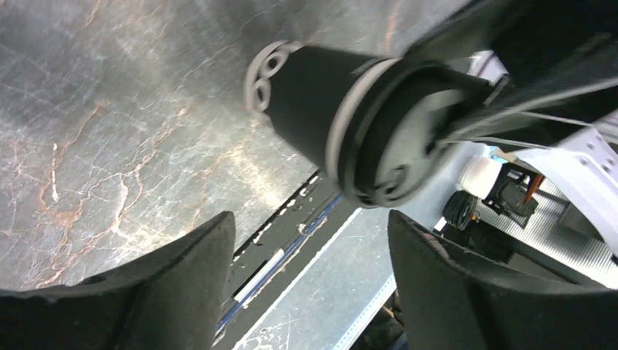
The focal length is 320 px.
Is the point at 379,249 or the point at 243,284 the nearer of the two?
the point at 243,284

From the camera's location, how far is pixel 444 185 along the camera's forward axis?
2.253ft

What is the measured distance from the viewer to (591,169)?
325mm

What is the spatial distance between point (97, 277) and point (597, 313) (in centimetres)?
9.6

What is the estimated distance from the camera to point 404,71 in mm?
143

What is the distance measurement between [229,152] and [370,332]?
0.848 metres

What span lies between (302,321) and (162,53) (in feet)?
1.374

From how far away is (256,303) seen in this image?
0.356m

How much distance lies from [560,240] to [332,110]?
4.202 meters

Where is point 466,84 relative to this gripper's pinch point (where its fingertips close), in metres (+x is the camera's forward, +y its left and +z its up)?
(0.007, -0.078, 0.064)

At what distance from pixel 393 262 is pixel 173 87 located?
0.508ft

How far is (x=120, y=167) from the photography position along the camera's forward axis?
18.4 centimetres

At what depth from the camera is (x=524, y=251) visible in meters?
3.496

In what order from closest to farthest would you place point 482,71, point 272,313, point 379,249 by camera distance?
point 272,313
point 482,71
point 379,249

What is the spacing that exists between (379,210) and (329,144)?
351 millimetres

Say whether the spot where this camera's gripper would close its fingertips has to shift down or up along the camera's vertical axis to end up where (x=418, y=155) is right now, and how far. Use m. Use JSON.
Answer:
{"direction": "up", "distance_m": 0.029}

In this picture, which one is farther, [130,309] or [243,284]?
[243,284]

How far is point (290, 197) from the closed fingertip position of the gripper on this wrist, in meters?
0.171

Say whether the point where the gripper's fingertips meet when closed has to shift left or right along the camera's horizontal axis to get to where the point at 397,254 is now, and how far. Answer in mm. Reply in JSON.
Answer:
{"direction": "right", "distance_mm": 36}

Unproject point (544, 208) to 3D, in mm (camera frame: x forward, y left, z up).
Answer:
(3477, -2562, -358)

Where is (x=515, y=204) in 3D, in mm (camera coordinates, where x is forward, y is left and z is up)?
(3125, -2015, -285)

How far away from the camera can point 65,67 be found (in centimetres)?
14.5

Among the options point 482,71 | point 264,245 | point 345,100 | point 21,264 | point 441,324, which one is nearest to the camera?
point 441,324

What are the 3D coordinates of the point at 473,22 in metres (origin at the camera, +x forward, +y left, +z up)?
(0.174, -0.089, 0.085)

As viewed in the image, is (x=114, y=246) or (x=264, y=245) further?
(x=264, y=245)

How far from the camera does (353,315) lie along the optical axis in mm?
643

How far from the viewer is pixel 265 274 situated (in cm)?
34.4
